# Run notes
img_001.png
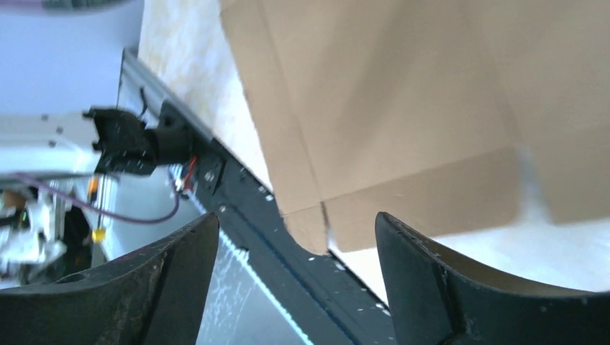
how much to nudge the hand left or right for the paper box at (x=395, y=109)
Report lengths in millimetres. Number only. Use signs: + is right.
+86
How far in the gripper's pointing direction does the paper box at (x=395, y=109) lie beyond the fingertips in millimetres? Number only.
147
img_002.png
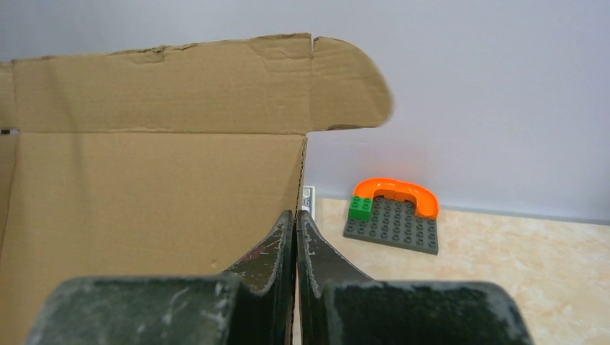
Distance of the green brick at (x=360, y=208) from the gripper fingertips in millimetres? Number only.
320
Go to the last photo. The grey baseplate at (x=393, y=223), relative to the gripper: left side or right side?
right
